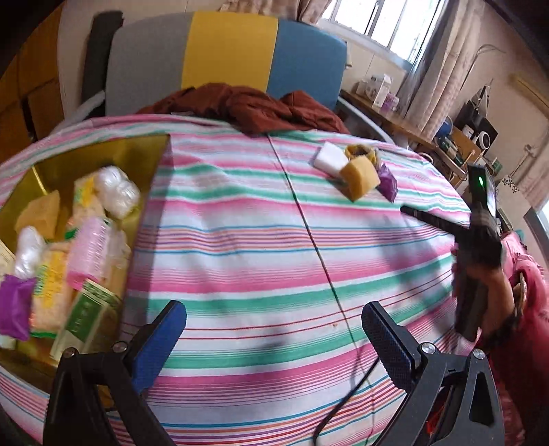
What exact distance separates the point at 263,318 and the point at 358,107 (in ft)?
4.254

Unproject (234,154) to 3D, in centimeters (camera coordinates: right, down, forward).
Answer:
(-5.9, -13.1, 30.2)

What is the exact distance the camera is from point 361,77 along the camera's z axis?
3.355ft

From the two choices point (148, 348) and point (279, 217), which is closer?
point (148, 348)

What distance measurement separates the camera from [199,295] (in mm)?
164

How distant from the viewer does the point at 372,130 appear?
2.313 feet

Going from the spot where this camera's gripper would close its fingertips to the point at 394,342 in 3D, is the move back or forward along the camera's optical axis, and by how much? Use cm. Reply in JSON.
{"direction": "back", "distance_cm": 5.9}

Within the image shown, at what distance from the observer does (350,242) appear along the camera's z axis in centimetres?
24.4

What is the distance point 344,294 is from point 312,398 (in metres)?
0.104

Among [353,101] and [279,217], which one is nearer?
[279,217]

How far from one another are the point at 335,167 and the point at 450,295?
0.284 metres

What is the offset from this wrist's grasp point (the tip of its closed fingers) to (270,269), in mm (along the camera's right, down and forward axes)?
(-2, -7, 63)

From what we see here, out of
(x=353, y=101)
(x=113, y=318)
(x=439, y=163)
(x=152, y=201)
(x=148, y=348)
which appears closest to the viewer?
(x=148, y=348)

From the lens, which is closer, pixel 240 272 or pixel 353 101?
pixel 240 272

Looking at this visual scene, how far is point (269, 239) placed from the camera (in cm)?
21.4

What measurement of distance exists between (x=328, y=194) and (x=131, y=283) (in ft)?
0.877

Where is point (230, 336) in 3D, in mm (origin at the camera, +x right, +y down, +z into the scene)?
(-33, 75, 149)

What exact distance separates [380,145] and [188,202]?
0.516 metres

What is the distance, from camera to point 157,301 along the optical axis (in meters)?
0.150

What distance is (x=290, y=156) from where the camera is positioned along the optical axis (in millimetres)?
335

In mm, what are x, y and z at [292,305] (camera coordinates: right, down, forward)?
(17, 57, 176)

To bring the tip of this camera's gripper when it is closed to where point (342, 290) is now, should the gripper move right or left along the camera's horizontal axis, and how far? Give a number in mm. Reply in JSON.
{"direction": "right", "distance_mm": 70}

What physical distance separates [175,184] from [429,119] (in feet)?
5.909

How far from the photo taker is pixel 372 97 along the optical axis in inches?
38.63

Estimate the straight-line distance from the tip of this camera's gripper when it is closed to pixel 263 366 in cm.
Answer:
6.2

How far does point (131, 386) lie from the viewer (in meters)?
0.043

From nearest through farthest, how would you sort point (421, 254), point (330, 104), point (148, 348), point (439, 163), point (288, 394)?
point (148, 348)
point (288, 394)
point (421, 254)
point (330, 104)
point (439, 163)
